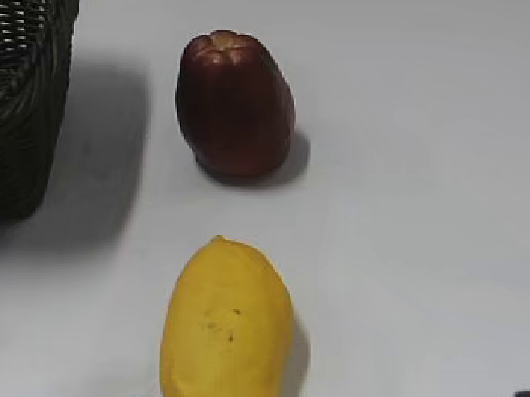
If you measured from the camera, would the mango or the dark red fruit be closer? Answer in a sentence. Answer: The mango is the nearer one.
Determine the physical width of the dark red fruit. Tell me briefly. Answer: Something like 0.075 m.
